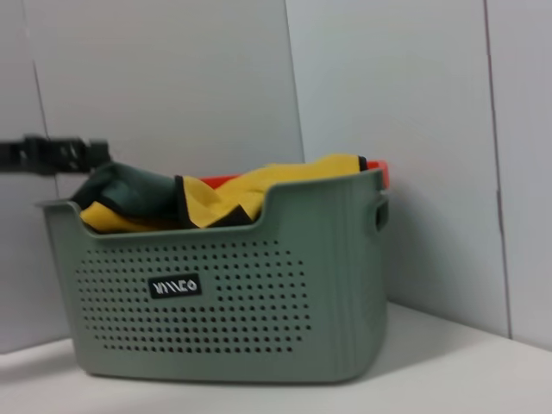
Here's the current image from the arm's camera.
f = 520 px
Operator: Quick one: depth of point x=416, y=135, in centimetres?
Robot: 64.2 cm.
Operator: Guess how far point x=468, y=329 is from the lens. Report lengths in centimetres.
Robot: 61.1 cm.
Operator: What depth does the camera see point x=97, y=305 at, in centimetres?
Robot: 54.4 cm.
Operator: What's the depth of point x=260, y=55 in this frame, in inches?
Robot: 32.6 in.
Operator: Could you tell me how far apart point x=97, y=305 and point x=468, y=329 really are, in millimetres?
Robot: 414 mm.
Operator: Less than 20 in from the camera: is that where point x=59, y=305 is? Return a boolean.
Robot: False
